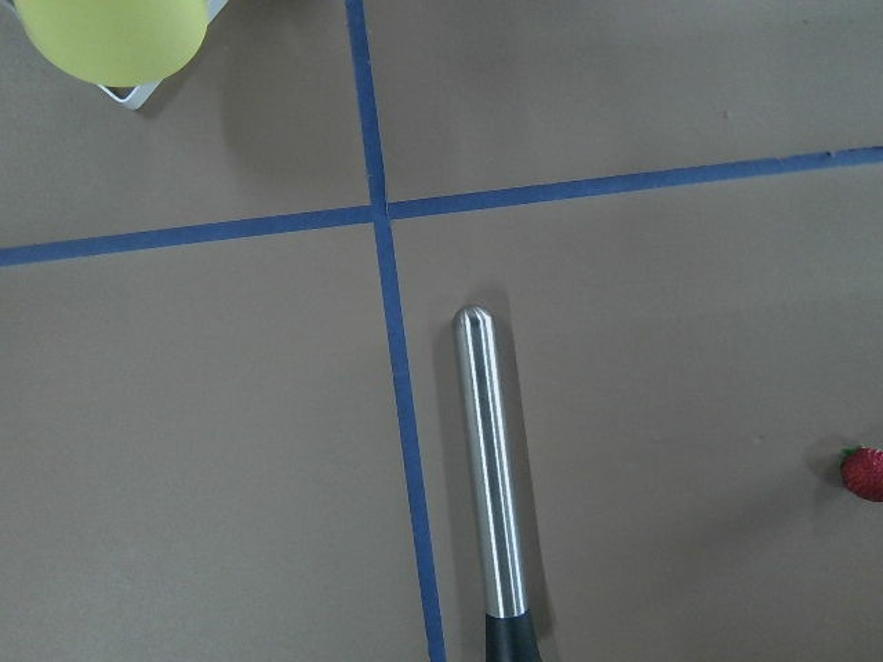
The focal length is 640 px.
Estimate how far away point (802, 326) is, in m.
0.379
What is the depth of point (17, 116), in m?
0.352
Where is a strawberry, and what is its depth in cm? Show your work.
Location: (862, 462)
Endpoints: (861, 447), (861, 497)
Apparent span = 497 - 447 = 50 px
Physical span: about 2.8 cm
Depth = focal length * physical span / apparent span = 640 * 2.8 / 50 = 35.8 cm
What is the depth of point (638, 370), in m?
0.376
